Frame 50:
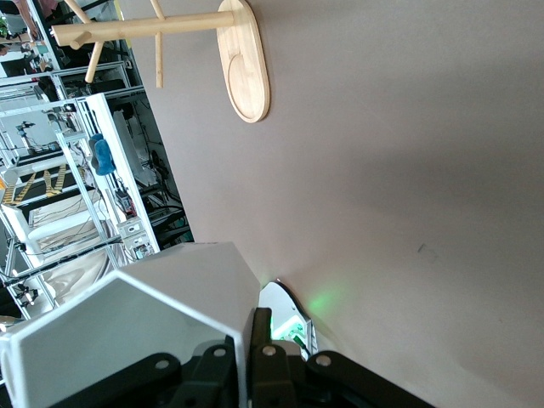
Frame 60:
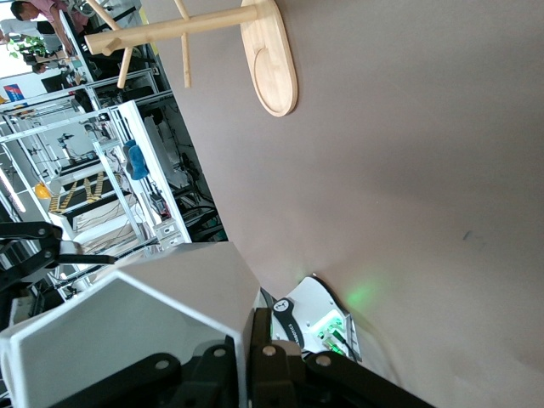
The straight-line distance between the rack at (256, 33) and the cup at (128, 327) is 60 cm.
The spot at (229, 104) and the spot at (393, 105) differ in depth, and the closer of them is the spot at (393, 105).
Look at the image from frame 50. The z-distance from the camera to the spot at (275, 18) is 52 cm.
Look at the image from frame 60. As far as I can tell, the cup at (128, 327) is 16 cm from the camera.
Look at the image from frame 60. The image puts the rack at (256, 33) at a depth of 62 cm.
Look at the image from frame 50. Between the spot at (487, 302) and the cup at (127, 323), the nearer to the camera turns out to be the cup at (127, 323).
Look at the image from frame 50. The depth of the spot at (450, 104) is 35 cm.
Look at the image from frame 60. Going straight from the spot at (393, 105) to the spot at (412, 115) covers 3 cm.
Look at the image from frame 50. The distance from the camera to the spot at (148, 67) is 110 cm.
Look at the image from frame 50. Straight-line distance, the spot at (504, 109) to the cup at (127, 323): 36 cm.
